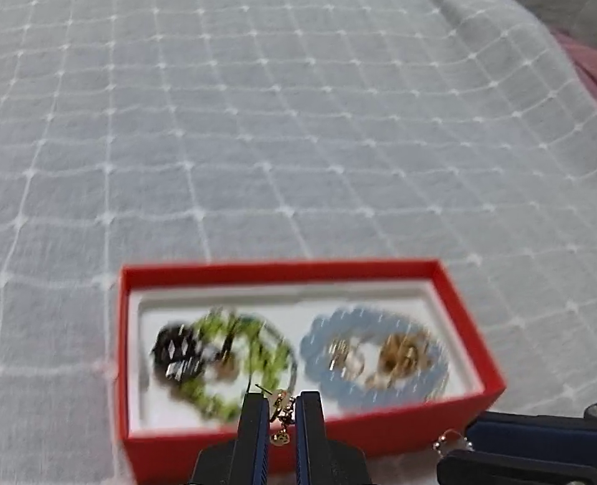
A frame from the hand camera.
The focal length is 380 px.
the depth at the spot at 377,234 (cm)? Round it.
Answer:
Estimated at 37 centimetres.
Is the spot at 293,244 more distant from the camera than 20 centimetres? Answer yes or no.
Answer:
Yes
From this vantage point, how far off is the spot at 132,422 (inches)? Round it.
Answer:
Somewhere near 7 inches.
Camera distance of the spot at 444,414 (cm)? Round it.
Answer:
About 20 centimetres.
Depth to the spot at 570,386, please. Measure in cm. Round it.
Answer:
It's about 27 centimetres away.
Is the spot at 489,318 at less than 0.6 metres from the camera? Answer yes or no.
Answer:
Yes
